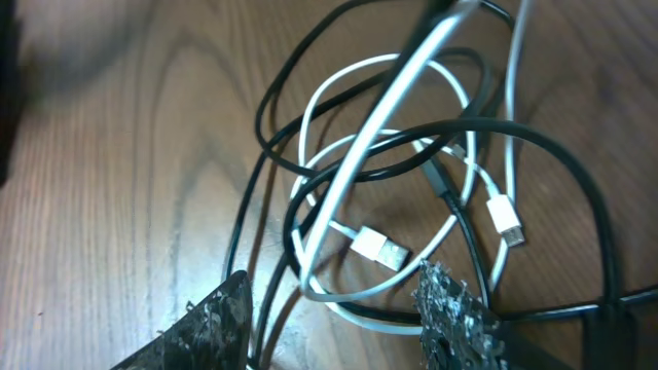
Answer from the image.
If I crop a thin strip at a time from the left side, which of the white USB plug at (375, 248) or the smaller white plug at (506, 222) stays in the picture longer?
the smaller white plug
If a scanner bar swept this photo starting at its right side, which would it pass over sooner, the smaller white plug at (506, 222) or the white USB plug at (375, 248)?
the smaller white plug
